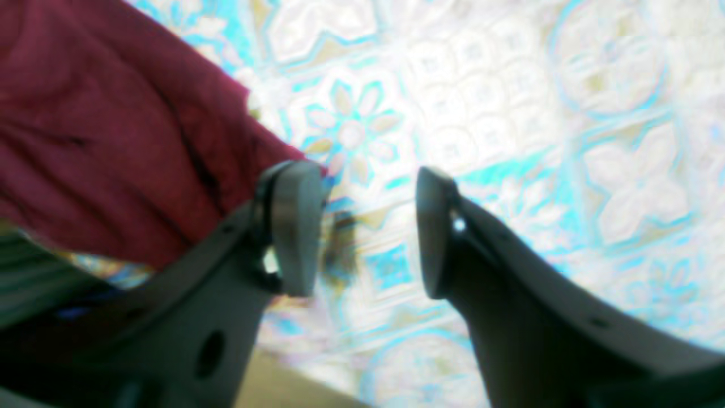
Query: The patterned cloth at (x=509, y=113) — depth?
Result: roughly 0.197 meters
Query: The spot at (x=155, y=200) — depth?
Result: roughly 0.185 meters
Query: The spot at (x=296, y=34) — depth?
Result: roughly 0.188 meters
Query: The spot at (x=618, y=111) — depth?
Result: roughly 0.201 meters
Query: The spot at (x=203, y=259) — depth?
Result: roughly 0.073 meters
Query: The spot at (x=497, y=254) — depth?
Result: roughly 0.072 meters
